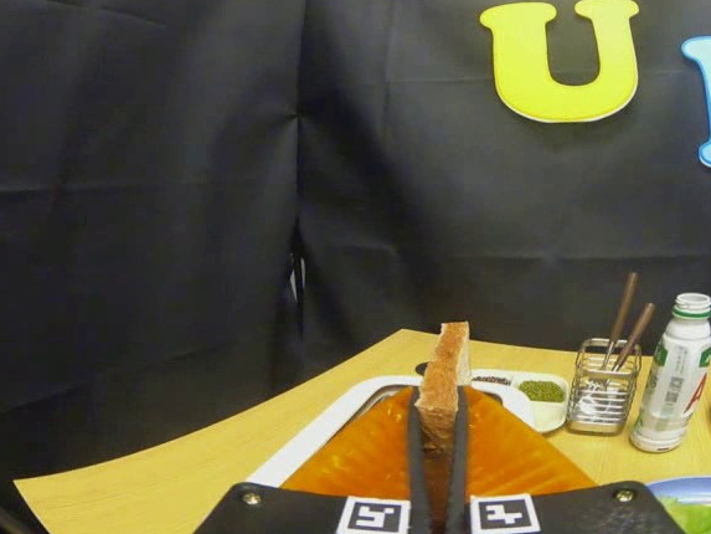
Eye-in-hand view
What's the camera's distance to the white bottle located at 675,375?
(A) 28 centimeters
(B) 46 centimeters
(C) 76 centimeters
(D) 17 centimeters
(A)
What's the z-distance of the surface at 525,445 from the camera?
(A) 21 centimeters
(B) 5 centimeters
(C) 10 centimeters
(C)
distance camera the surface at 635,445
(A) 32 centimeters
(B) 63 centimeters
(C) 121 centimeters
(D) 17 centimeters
(A)
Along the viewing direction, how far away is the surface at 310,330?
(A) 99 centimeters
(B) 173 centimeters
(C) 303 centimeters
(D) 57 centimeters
(A)
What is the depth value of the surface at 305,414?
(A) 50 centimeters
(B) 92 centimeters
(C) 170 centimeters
(A)
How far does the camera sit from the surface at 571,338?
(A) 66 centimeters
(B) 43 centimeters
(A)
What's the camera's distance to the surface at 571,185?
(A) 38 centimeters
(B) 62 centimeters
(B)
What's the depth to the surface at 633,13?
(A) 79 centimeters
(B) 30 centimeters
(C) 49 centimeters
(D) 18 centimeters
(C)
